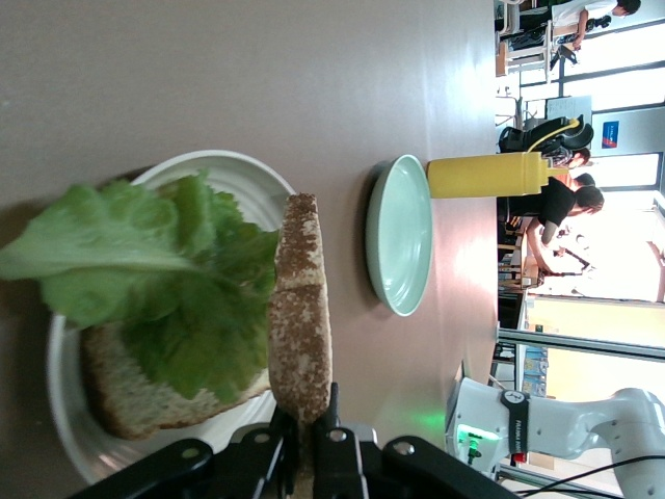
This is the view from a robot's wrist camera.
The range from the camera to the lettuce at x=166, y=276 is 7.2 inches.
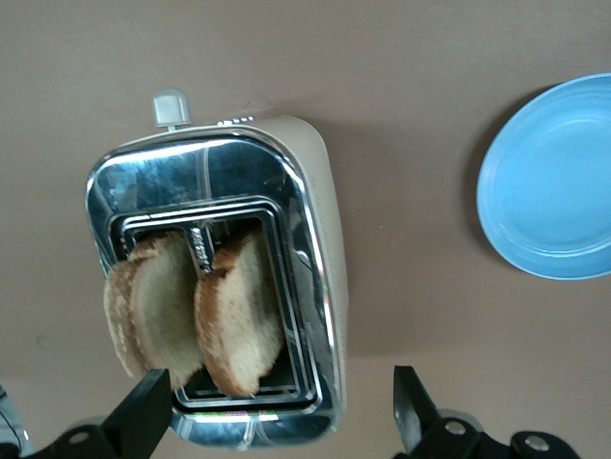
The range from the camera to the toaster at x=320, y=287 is 9.8 inches.
